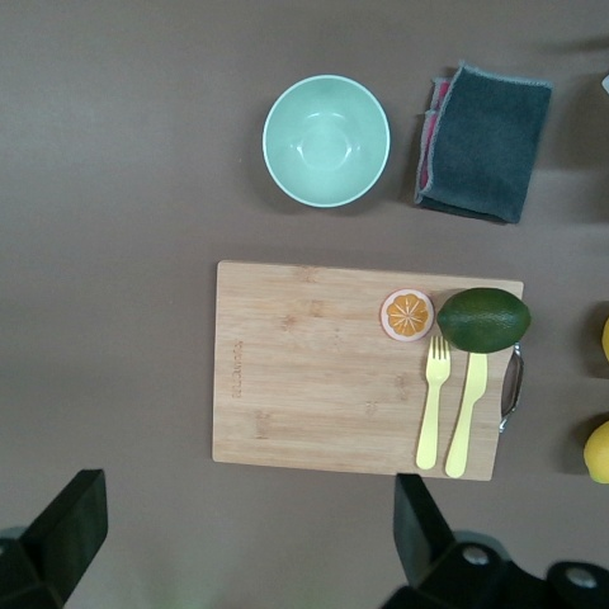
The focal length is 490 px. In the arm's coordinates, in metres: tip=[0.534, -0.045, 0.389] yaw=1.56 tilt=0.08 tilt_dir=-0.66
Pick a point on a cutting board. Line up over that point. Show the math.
Cutting board: pixel (360, 368)
Going straight down, the gripper lands at: (291, 298)
Error right in the picture: about 0.076 m
Error up in the picture: about -0.080 m
Picture right, in the arm's axes = (cos(yaw), sin(yaw)) = (cos(1.56), sin(1.56)) = (0.011, 1.000)
Picture up, in the arm's axes = (-sin(yaw), cos(yaw)) = (-1.000, 0.011)
Move = error right * picture right + error up * picture up = 0.076 * (0.011, 1.000) + (-0.080) * (-1.000, 0.011) = (0.081, 0.075) m
Goal = tip + move = (0.534, -0.045) + (0.081, 0.075) = (0.615, 0.030) m
Distance to move = sqrt(0.081^2 + 0.075^2) = 0.110 m
Lined up already (within 0.02 m)? 0.110 >= 0.02, so no
